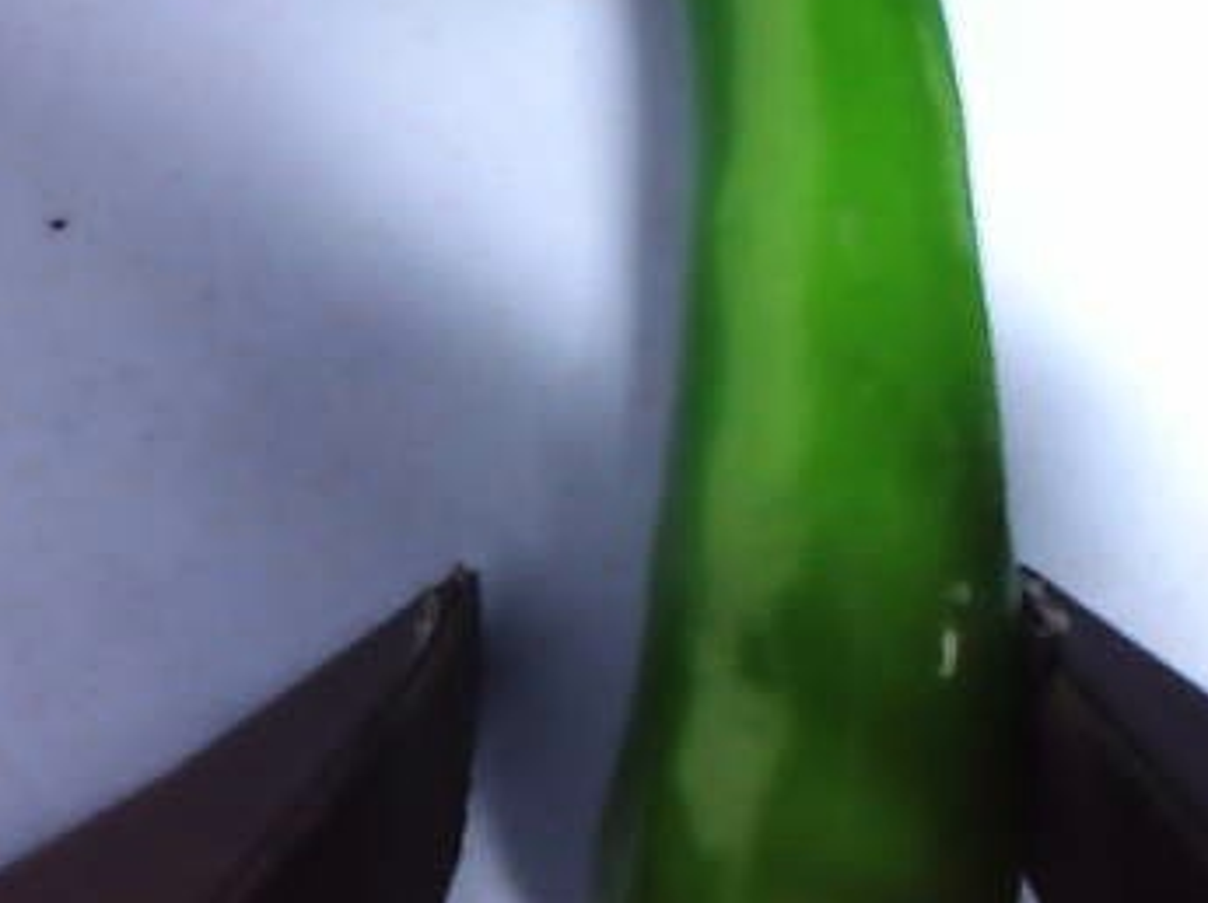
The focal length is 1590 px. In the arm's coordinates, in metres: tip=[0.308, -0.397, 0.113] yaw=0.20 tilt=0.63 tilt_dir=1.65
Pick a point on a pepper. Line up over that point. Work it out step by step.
Pepper: at (824, 442)
Where the gripper would land: (739, 624)
Gap right in the picture ≈ 0.005 m
Gap up in the picture ≈ 0.011 m
Picture right, in the arm's axes = (cos(yaw), sin(yaw)) = (cos(0.20), sin(0.20)) = (0.980, 0.199)
Picture up, in the arm's axes = (-sin(yaw), cos(yaw)) = (-0.199, 0.980)
Move = gap right · picture right + gap up · picture up = 0.005 · (0.980, 0.199) + 0.011 · (-0.199, 0.980) = (0.003, 0.012) m
Target = tip + move = (0.308, -0.397) + (0.003, 0.012) = (0.311, -0.385) m
Distance to move = √(0.003² + 0.012²) = 0.012 m
Lined up before moving (within 0.02 m)? 0.012 < 0.02, so yes
